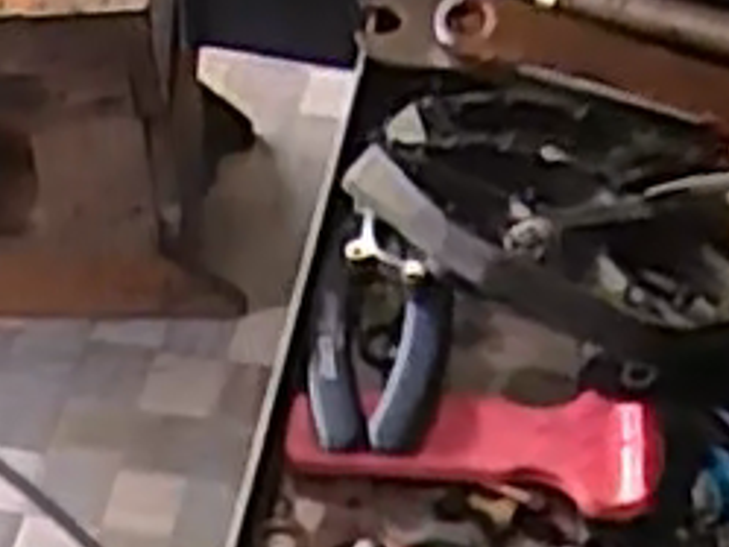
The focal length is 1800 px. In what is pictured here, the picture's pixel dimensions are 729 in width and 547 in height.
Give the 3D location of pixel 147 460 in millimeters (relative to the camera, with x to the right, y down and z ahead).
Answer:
(-189, 164, 1572)

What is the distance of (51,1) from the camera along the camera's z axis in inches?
54.03

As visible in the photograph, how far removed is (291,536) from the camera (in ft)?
1.894

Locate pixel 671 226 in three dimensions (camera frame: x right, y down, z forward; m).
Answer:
(0.094, -0.015, 0.563)

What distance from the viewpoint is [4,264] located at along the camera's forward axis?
1.618 meters

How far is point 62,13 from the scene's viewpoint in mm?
1383

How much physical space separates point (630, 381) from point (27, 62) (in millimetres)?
937

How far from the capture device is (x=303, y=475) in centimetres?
58.7

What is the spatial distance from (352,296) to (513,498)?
0.101 m

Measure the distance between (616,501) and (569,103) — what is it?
0.508 ft

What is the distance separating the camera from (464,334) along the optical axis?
0.640m

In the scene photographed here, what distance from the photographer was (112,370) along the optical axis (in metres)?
1.623

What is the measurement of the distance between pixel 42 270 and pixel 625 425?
3.630 feet

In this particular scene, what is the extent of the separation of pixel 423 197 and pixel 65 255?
114.0cm

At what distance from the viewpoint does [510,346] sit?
25.06 inches

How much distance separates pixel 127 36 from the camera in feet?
4.580

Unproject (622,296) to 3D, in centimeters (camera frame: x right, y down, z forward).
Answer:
(6.9, 0.6, 49.3)

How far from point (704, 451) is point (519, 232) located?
0.106 meters
